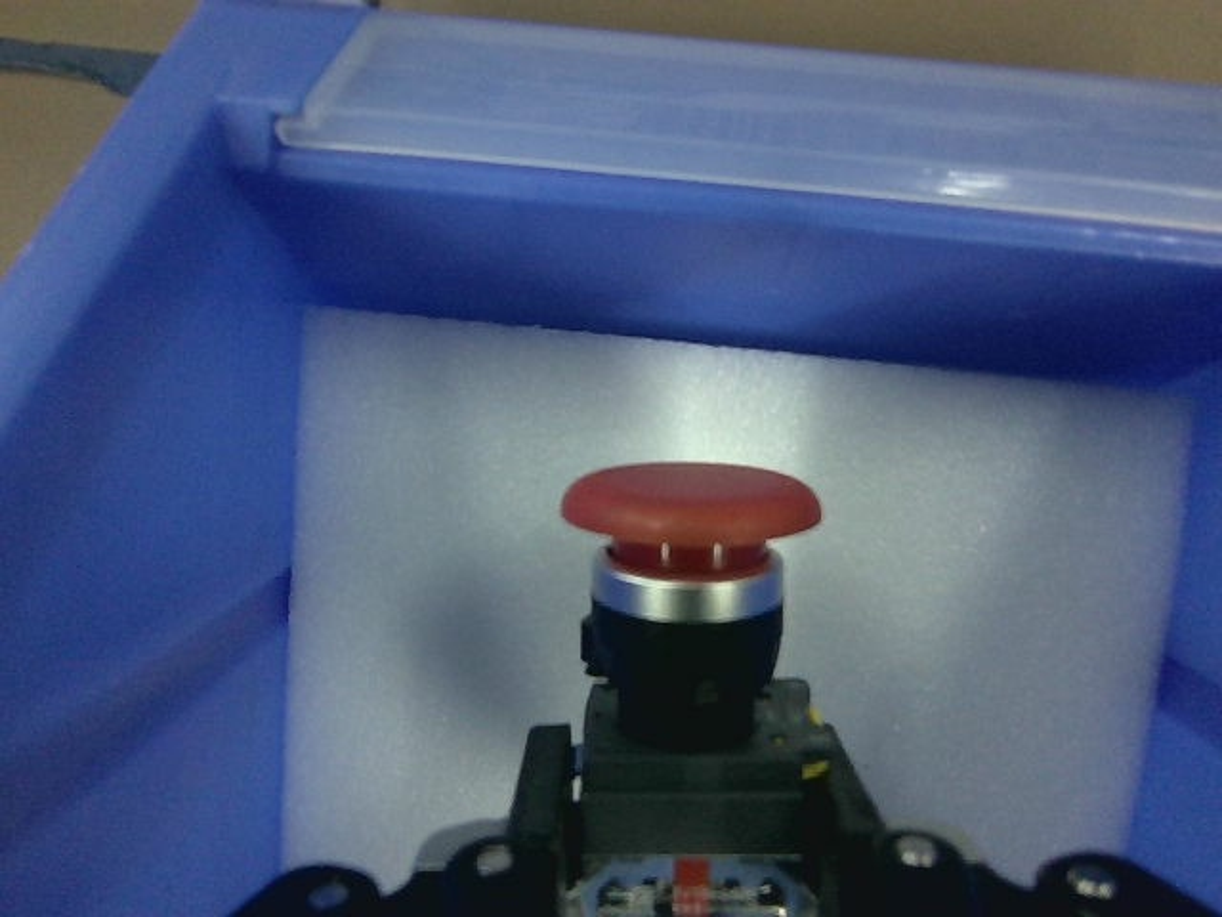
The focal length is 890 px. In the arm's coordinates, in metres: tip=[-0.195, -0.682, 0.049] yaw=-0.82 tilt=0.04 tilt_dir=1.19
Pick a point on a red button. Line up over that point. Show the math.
Red button: pixel (676, 516)
Spot straight below the gripper: (680, 778)
Error right in the picture ≈ 0.000 m
Error up in the picture ≈ 0.051 m
Picture right, in the arm's axes = (cos(yaw), sin(yaw)) = (cos(-0.82), sin(-0.82)) = (0.682, -0.731)
Picture up, in the arm's axes = (-sin(yaw), cos(yaw)) = (0.731, 0.682)
Move = error right × picture right + error up × picture up = 0.000 × (0.682, -0.731) + 0.051 × (0.731, 0.682) = (0.037, 0.035) m
Target = tip + move = (-0.195, -0.682) + (0.037, 0.035) = (-0.158, -0.647) m
Distance to move = √(0.037² + 0.035²) = 0.051 m
Already lined up (within 0.02 m)? 0.051 ≥ 0.02, so no
